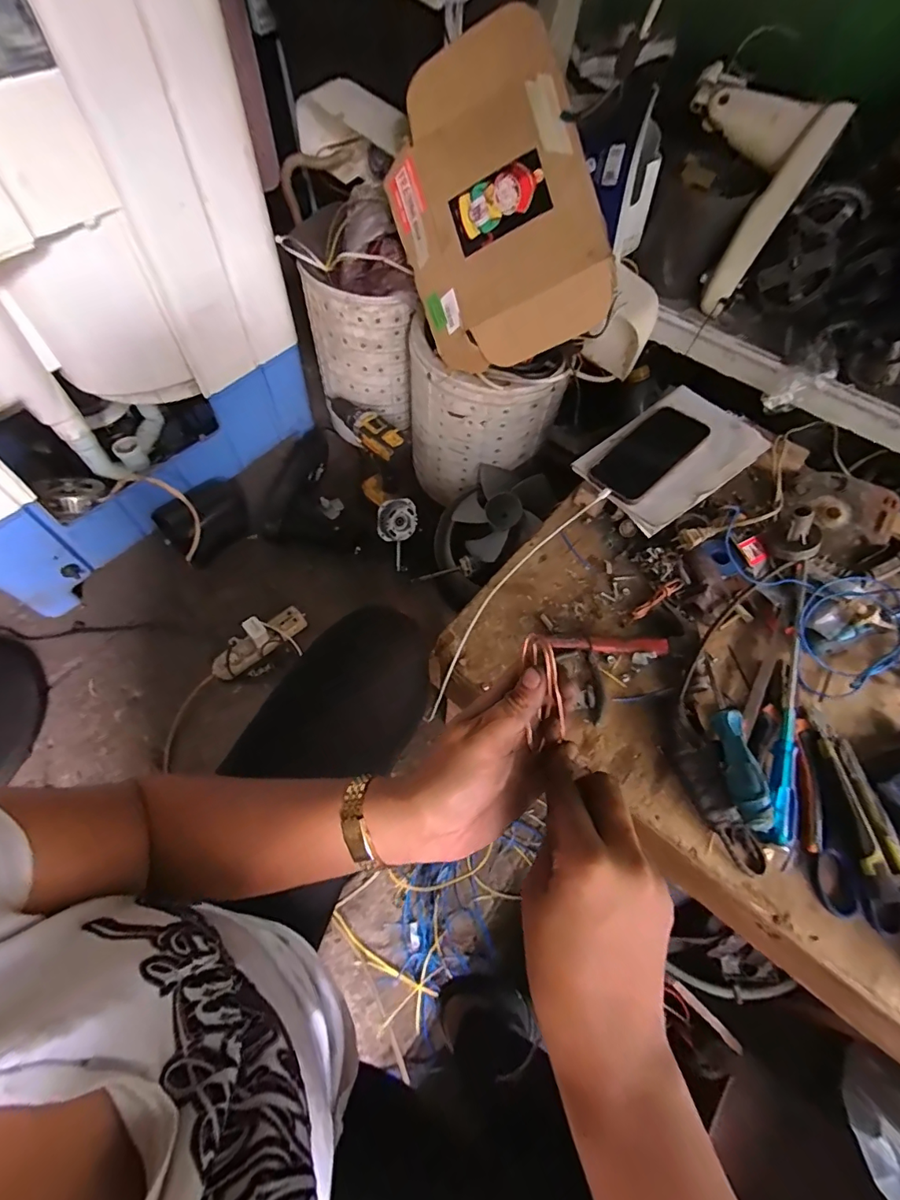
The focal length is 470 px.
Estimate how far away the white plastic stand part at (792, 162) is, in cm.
65.0
